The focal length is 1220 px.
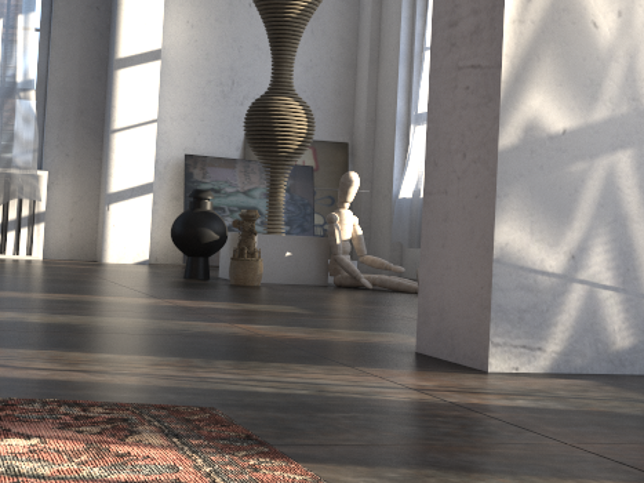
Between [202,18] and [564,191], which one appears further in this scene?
[202,18]

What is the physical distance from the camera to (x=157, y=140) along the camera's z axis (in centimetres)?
1244

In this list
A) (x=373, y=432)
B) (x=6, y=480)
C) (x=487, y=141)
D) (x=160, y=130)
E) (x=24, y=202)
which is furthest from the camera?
(x=160, y=130)

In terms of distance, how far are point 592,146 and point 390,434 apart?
5.63 feet

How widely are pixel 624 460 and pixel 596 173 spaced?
1707 mm

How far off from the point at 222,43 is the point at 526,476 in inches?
428

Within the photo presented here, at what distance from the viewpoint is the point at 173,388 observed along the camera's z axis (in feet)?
9.94

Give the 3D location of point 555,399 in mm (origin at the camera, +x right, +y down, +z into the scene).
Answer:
(608, 410, 3223)

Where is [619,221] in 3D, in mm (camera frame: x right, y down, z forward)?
(958, -66, 3947)

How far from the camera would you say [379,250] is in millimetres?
12509

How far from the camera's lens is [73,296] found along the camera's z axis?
6.46m

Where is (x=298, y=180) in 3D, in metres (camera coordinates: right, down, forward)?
(-0.25, -0.65, 12.82)

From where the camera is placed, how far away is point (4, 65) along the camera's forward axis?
1167 centimetres

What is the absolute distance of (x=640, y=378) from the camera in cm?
385

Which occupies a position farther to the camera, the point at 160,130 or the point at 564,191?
the point at 160,130

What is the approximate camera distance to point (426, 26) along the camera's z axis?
1156 centimetres

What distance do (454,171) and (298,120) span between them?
18.0 feet

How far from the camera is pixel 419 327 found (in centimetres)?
432

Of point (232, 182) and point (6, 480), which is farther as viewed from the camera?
point (232, 182)

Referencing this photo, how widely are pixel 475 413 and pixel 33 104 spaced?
941 cm

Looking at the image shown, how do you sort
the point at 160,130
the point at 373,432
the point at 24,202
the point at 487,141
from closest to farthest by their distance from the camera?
1. the point at 373,432
2. the point at 487,141
3. the point at 24,202
4. the point at 160,130

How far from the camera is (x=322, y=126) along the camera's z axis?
42.6 feet

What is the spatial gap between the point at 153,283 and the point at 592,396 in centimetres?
528
